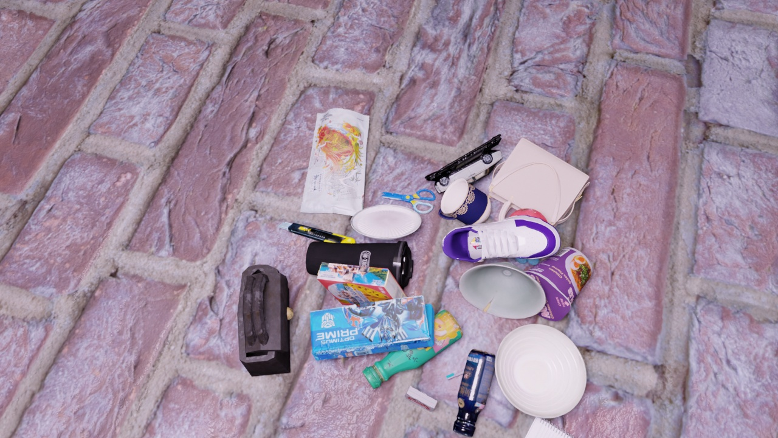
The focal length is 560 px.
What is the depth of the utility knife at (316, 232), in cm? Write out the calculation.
Edge pixels: (279, 224), (353, 243)
Actual size parallel to the image plane ≈ 17.3 cm
Apparent size = √((353 − 279)² + (243 − 224)²) = 76 px
Depth = focal length × actual size ÷ apparent size = 560 × 17.3 ÷ 76 = 127.5 cm
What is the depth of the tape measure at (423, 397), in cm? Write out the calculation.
Edge pixels: (407, 391), (436, 406)
Actual size parallel to the image plane ≈ 6.3 cm
Apparent size = √((436 − 407)² + (406 − 391)²) = 33 px
Depth = focal length × actual size ÷ apparent size = 560 × 6.3 ÷ 33 = 106.9 cm
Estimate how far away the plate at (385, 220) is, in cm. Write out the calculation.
Edge pixels: (350, 221), (421, 221)
Actual size parallel to the image plane ≈ 15.7 cm
Apparent size = 421 − 350 = 71 px
Depth = focal length × actual size ÷ apparent size = 560 × 15.7 ÷ 71 = 123.8 cm
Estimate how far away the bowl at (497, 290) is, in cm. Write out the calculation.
Edge pixels: (464, 272), (541, 310)
Actual size parallel to the image plane ≈ 17.2 cm
Apparent size = √((541 − 464)² + (310 − 272)²) = 86 px
Depth = focal length × actual size ÷ apparent size = 560 × 17.2 ÷ 86 = 112.0 cm
